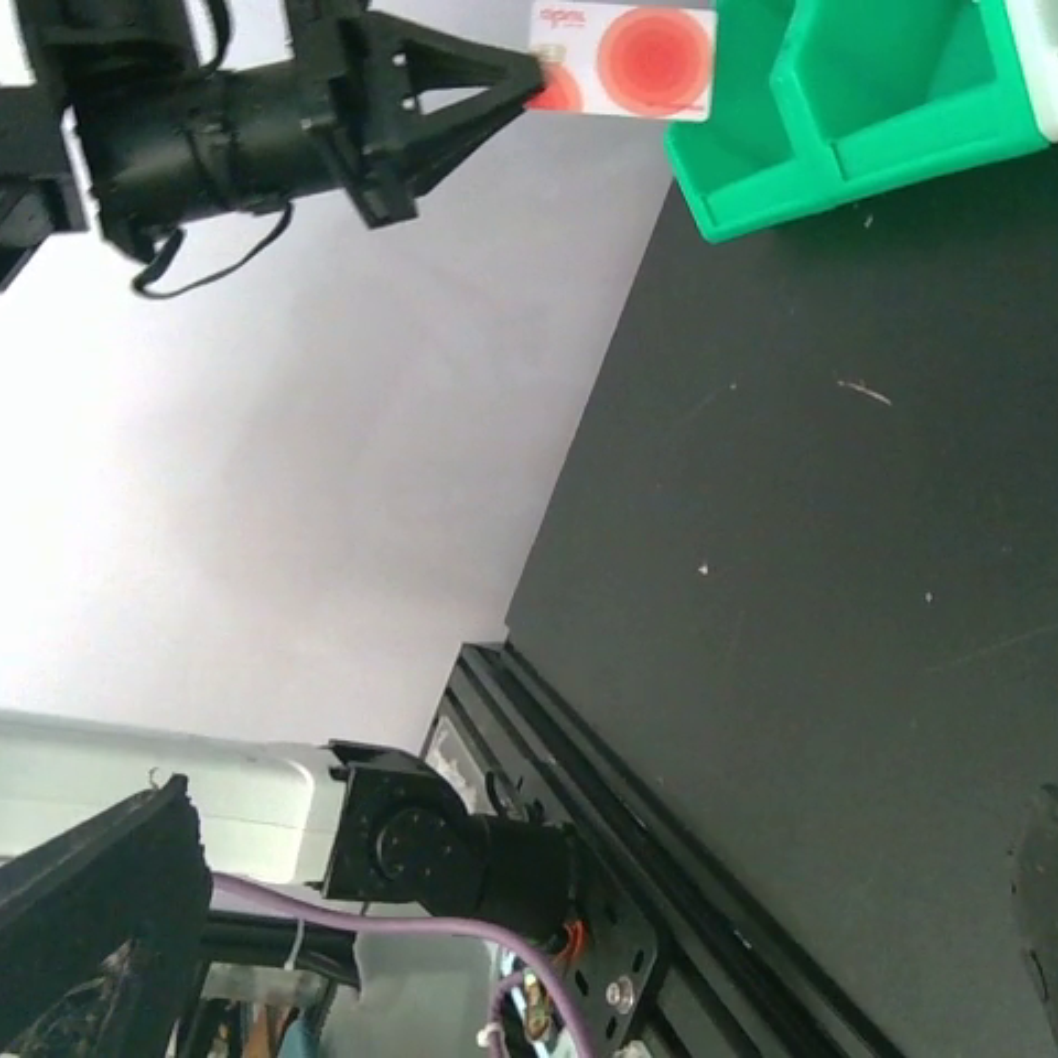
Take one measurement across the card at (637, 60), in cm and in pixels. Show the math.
Actual size ≈ 8.0 cm
Edges: (536, 54), (712, 66)
Apparent size = √((712 - 536)² + (66 - 54)²) = 176 px
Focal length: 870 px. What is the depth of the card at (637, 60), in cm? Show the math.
Distance = focal length × actual size / apparent size = 870 × 8.0 / 176 = 39.5 cm
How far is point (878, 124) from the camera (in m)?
0.380
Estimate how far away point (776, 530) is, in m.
0.430
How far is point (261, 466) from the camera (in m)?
0.676
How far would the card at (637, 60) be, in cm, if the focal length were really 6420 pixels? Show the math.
Distance = focal length × actual size / apparent size = 6420 × 8.0 / 176 = 291.8 cm
